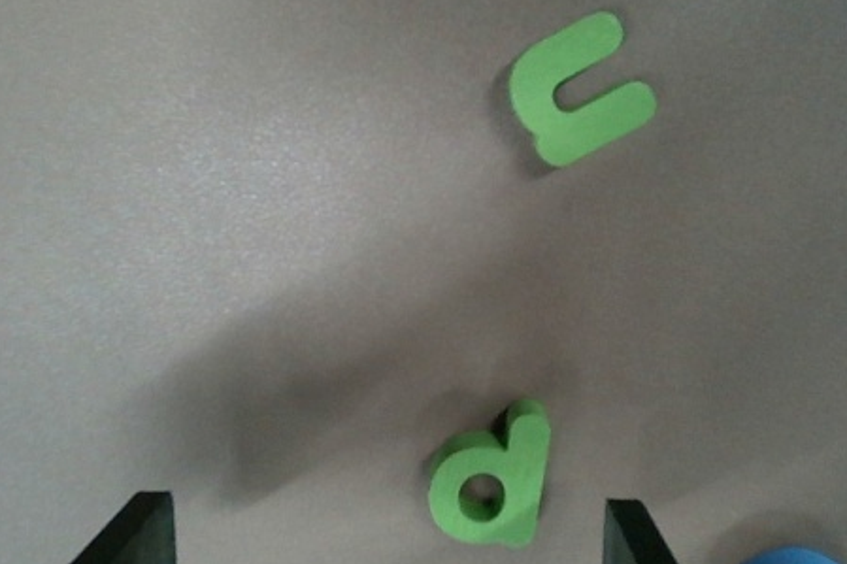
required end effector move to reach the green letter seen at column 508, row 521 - right 2.6 cm, up 0.4 cm, back 0.3 cm
